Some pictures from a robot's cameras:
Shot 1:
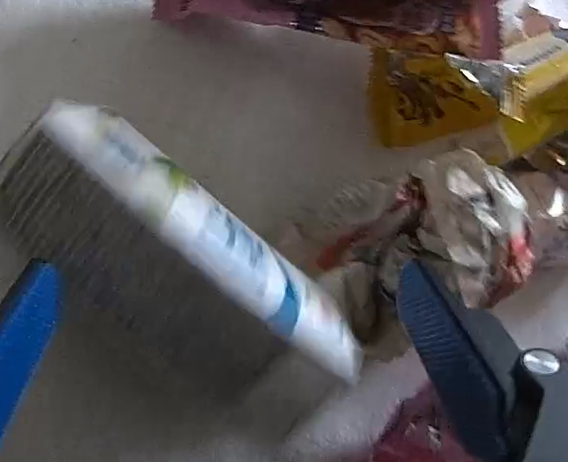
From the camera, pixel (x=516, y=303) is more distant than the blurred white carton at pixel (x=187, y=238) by ten centimetres.
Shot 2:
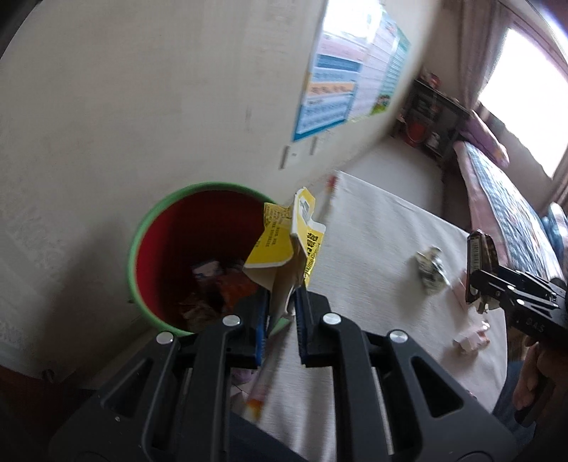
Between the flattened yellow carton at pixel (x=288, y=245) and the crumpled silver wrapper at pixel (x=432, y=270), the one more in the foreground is the flattened yellow carton.
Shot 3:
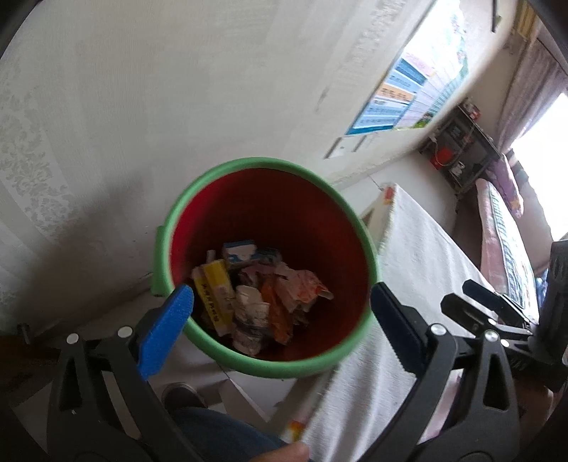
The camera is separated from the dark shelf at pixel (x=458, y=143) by one hundred sixty-nine centimetres.
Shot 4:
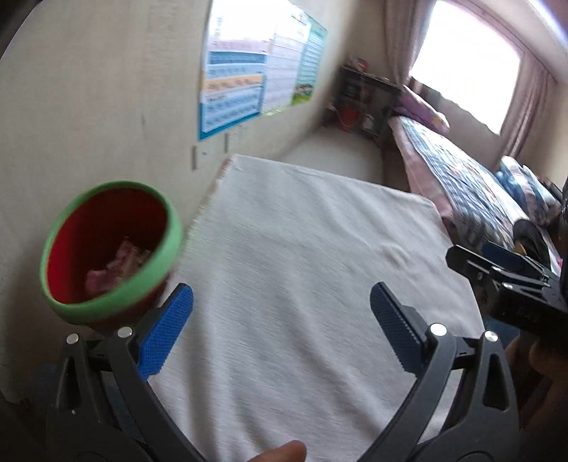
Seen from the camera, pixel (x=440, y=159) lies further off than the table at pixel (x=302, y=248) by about forty-five centimetres.
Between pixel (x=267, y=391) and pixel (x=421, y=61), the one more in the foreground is pixel (x=267, y=391).
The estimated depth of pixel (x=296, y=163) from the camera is one hundred forty-six centimetres.
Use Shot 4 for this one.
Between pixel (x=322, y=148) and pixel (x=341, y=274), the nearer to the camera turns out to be pixel (x=341, y=274).
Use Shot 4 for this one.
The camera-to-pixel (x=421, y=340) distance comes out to six centimetres.
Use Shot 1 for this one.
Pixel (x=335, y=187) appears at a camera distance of twenty-one centimetres.
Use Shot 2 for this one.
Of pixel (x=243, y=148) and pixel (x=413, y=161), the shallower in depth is pixel (x=243, y=148).
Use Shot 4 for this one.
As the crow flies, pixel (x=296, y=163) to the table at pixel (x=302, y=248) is one hundred twenty-three centimetres.
